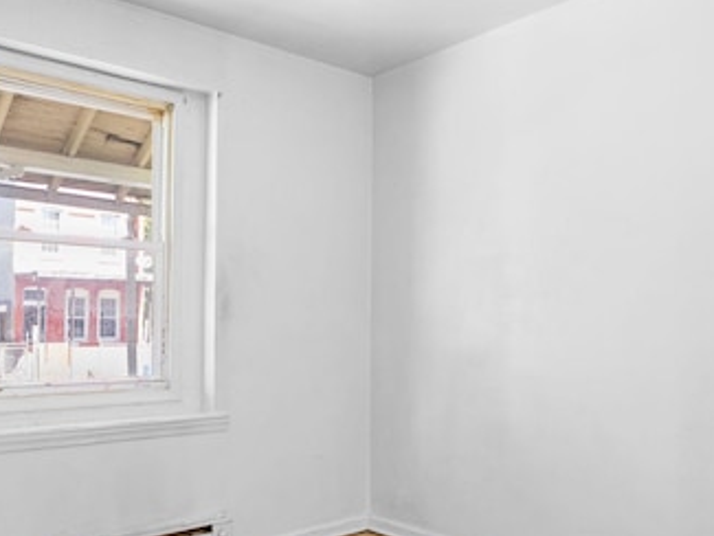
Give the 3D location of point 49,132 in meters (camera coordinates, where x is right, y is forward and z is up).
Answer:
(-1.44, 3.14, 0.62)

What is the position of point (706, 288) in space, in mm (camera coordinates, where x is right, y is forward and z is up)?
(1398, 2950, -98)

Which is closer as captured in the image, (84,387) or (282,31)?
(84,387)

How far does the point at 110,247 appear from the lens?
3.26 m

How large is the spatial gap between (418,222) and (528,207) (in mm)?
692

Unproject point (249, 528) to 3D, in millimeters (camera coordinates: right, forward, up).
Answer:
(-584, 3554, -1406)

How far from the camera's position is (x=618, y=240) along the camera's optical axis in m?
3.25

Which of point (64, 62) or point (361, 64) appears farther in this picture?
point (361, 64)

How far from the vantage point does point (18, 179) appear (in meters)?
3.01

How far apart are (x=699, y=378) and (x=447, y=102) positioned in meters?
1.96

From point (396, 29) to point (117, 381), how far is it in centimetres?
230

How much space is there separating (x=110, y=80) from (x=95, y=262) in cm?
87

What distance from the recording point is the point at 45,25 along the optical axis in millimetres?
3007

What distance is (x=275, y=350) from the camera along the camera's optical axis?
3.78m

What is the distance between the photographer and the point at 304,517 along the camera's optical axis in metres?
3.82

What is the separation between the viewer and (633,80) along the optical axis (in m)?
3.26

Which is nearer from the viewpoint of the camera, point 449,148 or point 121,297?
point 121,297

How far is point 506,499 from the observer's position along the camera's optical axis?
11.5 ft

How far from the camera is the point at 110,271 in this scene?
3282 mm

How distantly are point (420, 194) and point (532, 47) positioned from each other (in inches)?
37.0

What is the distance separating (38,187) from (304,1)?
1.52m
